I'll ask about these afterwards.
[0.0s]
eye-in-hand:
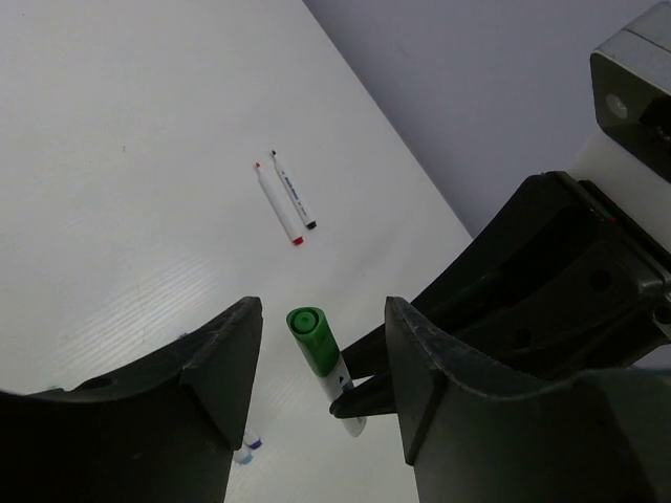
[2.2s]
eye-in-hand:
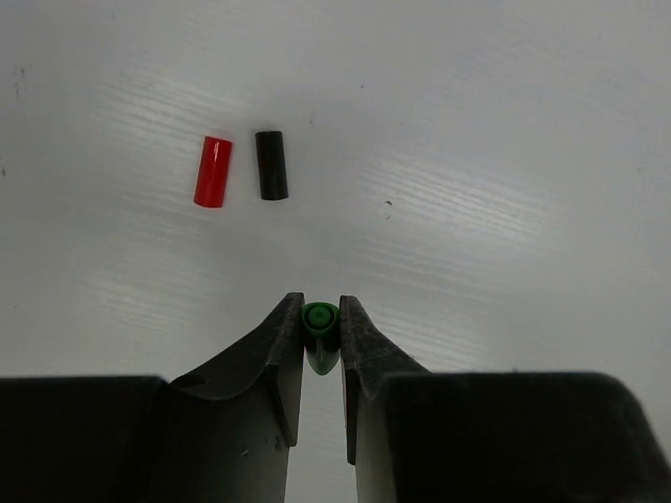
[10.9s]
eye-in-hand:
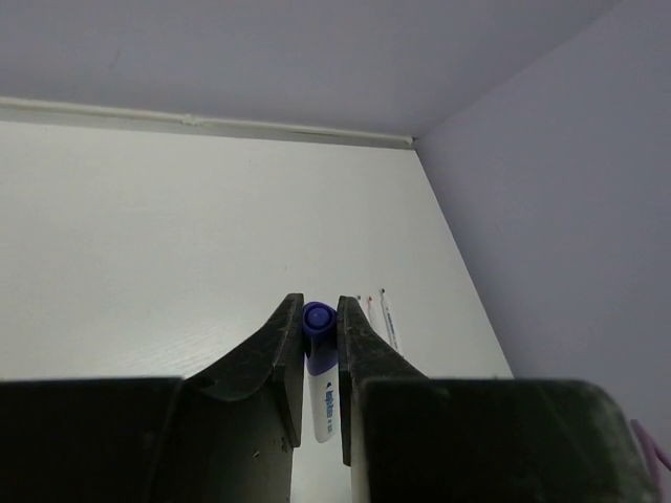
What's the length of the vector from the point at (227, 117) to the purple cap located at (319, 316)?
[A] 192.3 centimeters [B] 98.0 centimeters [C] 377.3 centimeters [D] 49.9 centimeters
D

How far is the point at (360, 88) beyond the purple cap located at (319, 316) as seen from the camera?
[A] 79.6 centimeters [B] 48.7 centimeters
B

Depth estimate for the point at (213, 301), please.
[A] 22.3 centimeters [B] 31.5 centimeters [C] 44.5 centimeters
C

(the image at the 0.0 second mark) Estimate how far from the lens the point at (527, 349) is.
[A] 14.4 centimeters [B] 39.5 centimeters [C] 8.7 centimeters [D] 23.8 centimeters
A

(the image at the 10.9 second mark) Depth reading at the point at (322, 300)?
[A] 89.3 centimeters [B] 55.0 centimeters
B

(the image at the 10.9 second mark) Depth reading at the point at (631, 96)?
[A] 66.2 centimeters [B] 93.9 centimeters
A

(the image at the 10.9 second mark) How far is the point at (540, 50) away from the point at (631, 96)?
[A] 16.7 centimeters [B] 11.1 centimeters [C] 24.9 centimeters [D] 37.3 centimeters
A

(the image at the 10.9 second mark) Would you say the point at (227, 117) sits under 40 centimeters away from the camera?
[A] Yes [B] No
B

